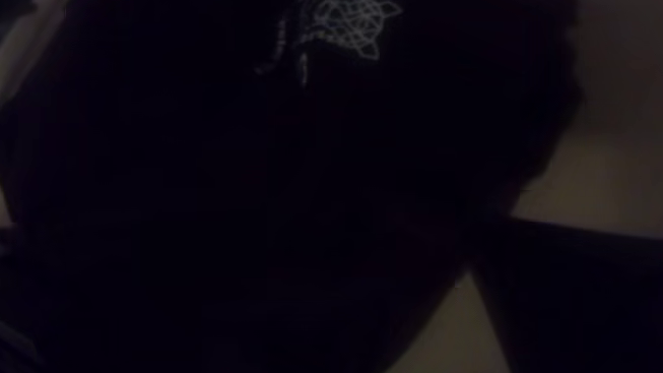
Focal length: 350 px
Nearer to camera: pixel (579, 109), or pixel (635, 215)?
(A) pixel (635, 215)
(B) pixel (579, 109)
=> (A) pixel (635, 215)
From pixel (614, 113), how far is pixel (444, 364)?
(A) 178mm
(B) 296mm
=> (A) 178mm
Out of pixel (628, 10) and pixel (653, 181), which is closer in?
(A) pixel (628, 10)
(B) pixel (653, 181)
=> (B) pixel (653, 181)
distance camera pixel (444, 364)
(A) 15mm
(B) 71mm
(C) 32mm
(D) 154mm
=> (D) 154mm
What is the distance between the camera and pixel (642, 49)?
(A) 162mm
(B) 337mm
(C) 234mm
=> (A) 162mm
